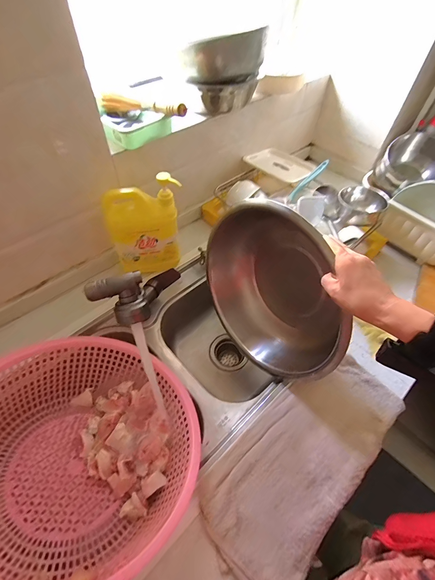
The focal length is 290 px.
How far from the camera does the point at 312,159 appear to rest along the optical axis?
109.7 centimetres

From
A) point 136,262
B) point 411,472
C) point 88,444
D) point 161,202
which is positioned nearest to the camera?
point 88,444

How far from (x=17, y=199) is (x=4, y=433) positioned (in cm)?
41.0

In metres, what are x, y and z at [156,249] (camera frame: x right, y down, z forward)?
(-0.144, -0.096, 0.677)

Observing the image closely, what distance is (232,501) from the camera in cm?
45.3

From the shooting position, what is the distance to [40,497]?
43.6 centimetres

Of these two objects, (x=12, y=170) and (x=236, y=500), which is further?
(x=12, y=170)

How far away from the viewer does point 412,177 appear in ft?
2.575

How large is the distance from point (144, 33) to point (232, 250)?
0.953 metres

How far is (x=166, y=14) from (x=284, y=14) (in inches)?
15.66

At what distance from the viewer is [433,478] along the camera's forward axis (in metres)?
1.100

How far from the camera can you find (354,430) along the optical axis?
1.713ft

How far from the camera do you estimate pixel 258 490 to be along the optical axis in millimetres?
468

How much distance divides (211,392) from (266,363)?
0.194m

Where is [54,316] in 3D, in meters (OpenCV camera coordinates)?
(-0.385, 0.062, 0.679)

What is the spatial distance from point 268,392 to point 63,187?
58.1cm

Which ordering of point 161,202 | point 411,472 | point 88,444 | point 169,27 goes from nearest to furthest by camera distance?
point 88,444 → point 161,202 → point 169,27 → point 411,472

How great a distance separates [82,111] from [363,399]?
2.426 feet

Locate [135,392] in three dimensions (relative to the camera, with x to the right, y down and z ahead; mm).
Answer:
(-163, 203, 569)

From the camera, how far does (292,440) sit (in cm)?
52.0

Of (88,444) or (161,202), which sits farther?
(161,202)

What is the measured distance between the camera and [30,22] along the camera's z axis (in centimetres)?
40.4
